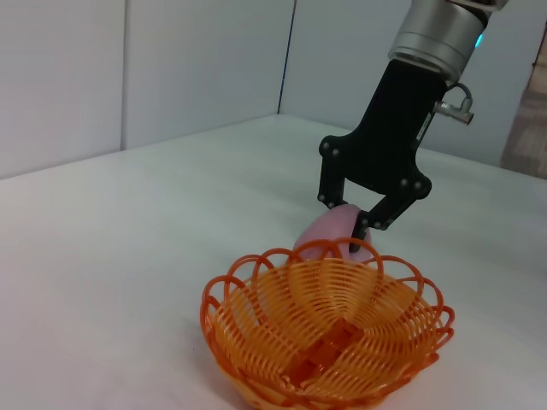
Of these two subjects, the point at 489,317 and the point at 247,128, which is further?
the point at 247,128

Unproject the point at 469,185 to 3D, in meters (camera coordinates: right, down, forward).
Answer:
(0.290, -0.031, 0.754)

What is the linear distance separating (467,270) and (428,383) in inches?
7.35

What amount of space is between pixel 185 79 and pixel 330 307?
1.542ft

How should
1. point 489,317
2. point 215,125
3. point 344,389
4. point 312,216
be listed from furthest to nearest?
1. point 215,125
2. point 312,216
3. point 489,317
4. point 344,389

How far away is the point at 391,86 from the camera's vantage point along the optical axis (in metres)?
0.374

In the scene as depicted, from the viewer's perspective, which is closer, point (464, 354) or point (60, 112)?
point (464, 354)

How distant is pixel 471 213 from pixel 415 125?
1.054 feet

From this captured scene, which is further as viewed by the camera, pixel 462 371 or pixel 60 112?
pixel 60 112

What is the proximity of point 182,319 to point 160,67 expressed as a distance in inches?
16.34

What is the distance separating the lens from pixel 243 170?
0.683 meters

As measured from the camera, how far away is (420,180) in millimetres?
378

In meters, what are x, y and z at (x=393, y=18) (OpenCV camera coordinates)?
(0.209, -0.315, 0.874)

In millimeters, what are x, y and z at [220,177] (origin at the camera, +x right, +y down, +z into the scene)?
(-59, -38, 649)

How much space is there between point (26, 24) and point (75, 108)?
10.9 cm

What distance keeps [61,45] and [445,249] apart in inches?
17.85

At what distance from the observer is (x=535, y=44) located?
2.619 feet

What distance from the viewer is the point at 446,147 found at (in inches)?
35.57

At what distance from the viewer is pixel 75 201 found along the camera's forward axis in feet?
1.744

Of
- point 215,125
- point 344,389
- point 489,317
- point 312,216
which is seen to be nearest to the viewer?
point 344,389

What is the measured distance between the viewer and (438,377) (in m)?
0.361

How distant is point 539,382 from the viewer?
37.2 centimetres

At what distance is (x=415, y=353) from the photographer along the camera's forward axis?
0.340m
